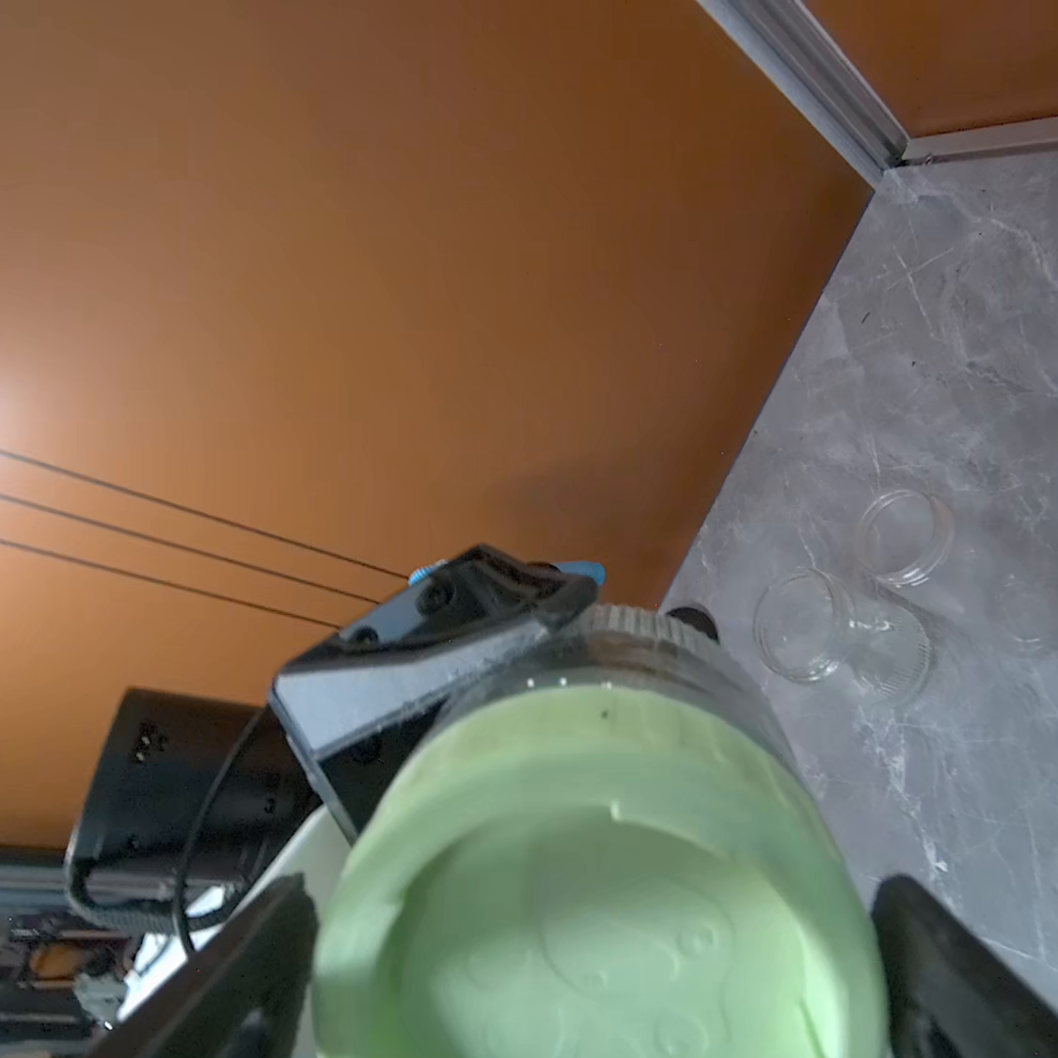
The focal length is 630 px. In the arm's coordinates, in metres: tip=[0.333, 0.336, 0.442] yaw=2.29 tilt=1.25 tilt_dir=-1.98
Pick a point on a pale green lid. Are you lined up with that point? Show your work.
Pale green lid: pixel (593, 950)
Where the gripper would land if lowered straight down: (594, 911)
Offset right in the image ≈ 0.004 m
Offset up in the image ≈ -0.005 m
Image right, in the arm's axes = (cos(yaw), sin(yaw)) = (cos(2.29), sin(2.29)) = (-0.659, 0.752)
Image up, in the arm's axes = (-sin(yaw), cos(yaw)) = (-0.752, -0.659)
Move = offset right × image right + offset up × image up = 0.004 × (-0.659, 0.752) + (-0.005) × (-0.752, -0.659) = (0.001, 0.006) m
New position = tip + move = (0.333, 0.336) + (0.001, 0.006) = (0.334, 0.342) m
Length of the move = √(0.001² + 0.006²) = 0.006 m
Lined up (within 0.02 m)? 0.006 < 0.02, so yes
